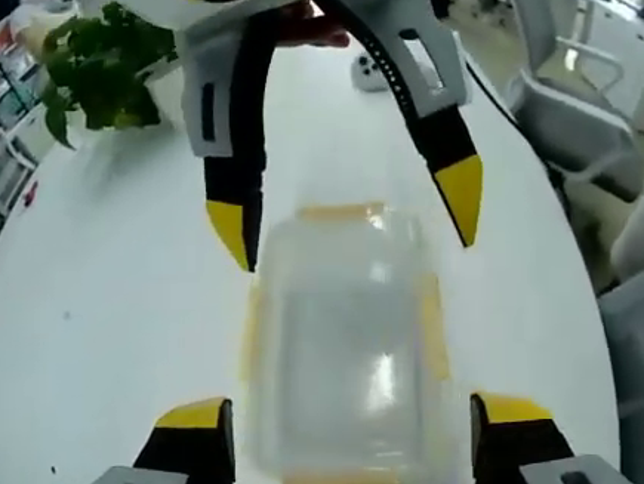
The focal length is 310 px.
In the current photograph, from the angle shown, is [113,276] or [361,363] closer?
[361,363]

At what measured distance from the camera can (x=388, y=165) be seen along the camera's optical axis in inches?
13.12

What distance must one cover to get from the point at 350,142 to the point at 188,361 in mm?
296

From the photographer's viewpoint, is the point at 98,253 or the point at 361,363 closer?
the point at 361,363

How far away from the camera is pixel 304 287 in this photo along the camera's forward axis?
0.269 m

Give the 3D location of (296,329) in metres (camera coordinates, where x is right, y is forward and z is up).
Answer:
(-0.021, 0.250, -0.071)

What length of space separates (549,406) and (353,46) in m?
0.652

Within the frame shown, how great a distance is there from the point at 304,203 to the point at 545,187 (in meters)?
0.268

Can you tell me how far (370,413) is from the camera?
0.663 ft

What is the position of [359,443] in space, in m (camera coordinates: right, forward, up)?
(0.024, 0.191, -0.144)

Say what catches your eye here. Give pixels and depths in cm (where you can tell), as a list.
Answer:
- clear container [345, 350]
- white tabletop [105, 298]: 30.7 cm

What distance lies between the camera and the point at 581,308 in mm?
203

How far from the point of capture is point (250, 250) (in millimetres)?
163

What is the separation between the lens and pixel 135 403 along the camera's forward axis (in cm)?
23.1

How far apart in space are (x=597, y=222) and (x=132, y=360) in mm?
1546

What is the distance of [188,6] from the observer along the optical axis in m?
0.069

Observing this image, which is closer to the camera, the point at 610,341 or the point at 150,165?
the point at 610,341

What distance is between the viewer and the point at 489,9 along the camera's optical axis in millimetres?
2617
